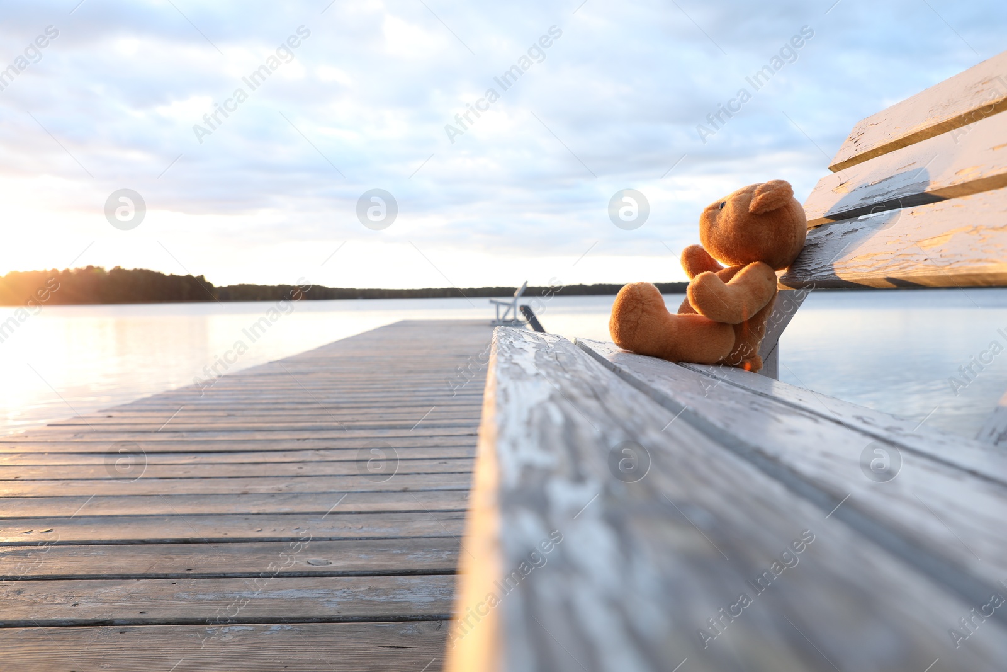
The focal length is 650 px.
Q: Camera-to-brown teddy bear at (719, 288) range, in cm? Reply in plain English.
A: It's 53 cm away.
